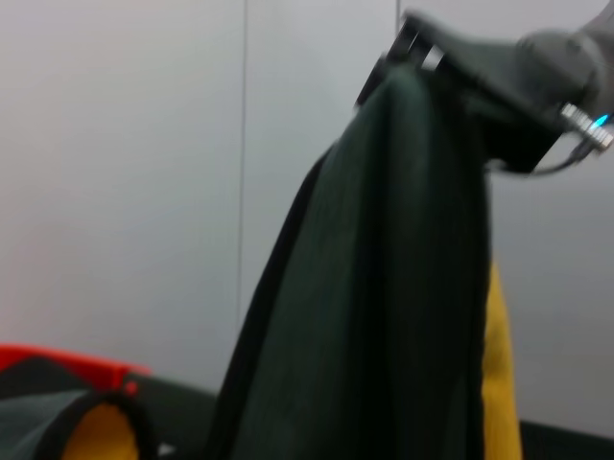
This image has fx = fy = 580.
**Question:** From the camera, how far is pixel (x=524, y=321)?
[a] 125.2 cm
[b] 86.6 cm
**Answer:** [b] 86.6 cm

**Question:** Let me know the depth of pixel (x=590, y=319).
[a] 117.7 cm
[b] 83.4 cm
**Answer:** [b] 83.4 cm

**Question:** Find the depth of pixel (x=17, y=426).
[a] 20.0 cm
[b] 41.5 cm
[c] 85.8 cm
**Answer:** [a] 20.0 cm

**Question:** Please tell me the depth of pixel (x=201, y=35) as seen from the camera.
[a] 54.6 cm
[b] 78.4 cm
[c] 38.0 cm
[d] 112.7 cm
**Answer:** [a] 54.6 cm

**Question:** Find the real distance, not the image one, between pixel (x=97, y=206) and pixel (x=524, y=321).
[a] 65.0 cm
[b] 33.2 cm
**Answer:** [a] 65.0 cm

**Question:** How long would a straight line from pixel (x=177, y=216) to pixel (x=590, y=319) be?
[a] 37.0 cm
[b] 103.5 cm
[c] 61.8 cm
[d] 173.2 cm
**Answer:** [c] 61.8 cm

